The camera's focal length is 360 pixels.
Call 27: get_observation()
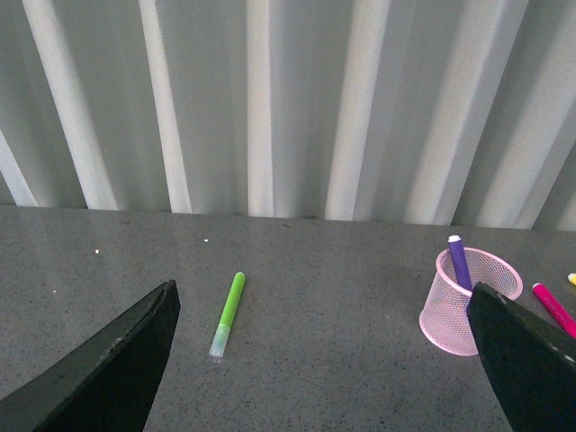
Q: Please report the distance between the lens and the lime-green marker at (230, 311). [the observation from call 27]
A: Approx. 44.3 cm
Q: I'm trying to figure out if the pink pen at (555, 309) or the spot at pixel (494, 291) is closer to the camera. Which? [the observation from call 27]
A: The spot at pixel (494, 291)
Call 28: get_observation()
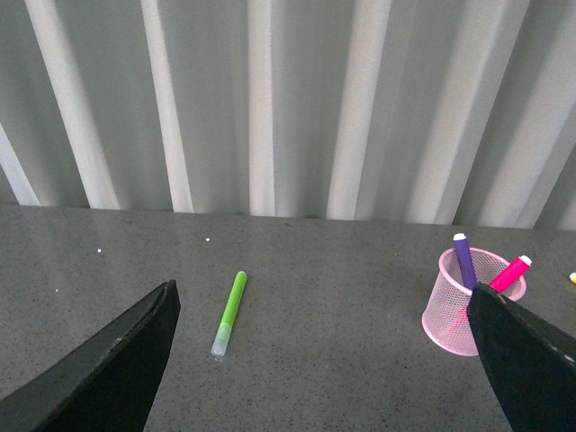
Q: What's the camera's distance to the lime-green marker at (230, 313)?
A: Approx. 43.9 cm
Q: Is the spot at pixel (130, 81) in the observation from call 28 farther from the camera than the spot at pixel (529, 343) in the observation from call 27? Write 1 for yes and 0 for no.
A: 1
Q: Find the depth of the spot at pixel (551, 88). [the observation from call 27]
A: Approx. 54.2 cm
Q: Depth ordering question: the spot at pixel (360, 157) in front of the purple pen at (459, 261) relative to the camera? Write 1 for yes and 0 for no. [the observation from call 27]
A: 0
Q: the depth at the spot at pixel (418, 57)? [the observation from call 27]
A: Approx. 55.1 cm
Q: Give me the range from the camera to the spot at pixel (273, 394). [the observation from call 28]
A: Approx. 36.4 cm
